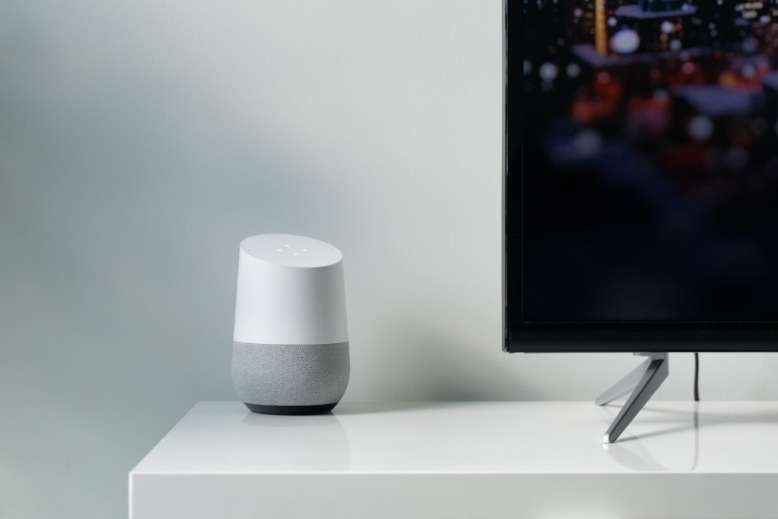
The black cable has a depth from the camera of 112.3 centimetres.
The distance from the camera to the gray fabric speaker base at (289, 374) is 100.6 centimetres.
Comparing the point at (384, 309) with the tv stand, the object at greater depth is the point at (384, 309).
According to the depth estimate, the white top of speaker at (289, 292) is 100.5 centimetres from the camera.
